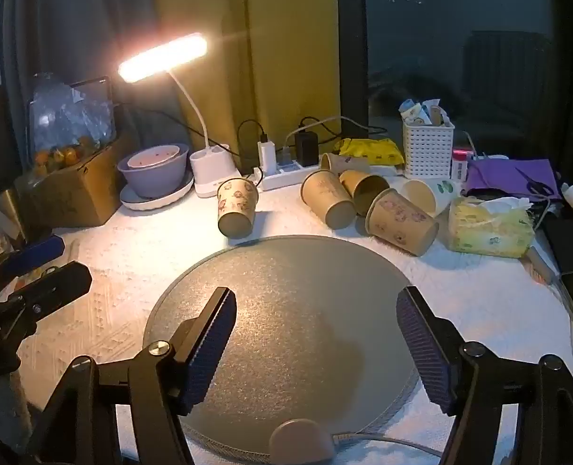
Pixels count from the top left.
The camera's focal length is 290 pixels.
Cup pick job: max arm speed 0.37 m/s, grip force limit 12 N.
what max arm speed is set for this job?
0.37 m/s
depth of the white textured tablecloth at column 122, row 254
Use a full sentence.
The camera sees the white textured tablecloth at column 122, row 254 at a depth of 436 mm.
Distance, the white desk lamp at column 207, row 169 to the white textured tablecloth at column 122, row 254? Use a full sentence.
A string stretched from the white desk lamp at column 207, row 169 to the white textured tablecloth at column 122, row 254 would measure 260 mm.
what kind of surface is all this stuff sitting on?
It's sitting on a table with a white covering.
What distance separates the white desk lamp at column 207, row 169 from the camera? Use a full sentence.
From the viewpoint of this photo, the white desk lamp at column 207, row 169 is 598 mm away.
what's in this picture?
Black robot grippers reach over a table with a round grey mat, several paper cups lying on their sides or standing, a lit white desk lamp, a power strip and assorted household items near a window.
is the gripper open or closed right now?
The gripper at the bottom of the view is open, with its two black fingers apart.
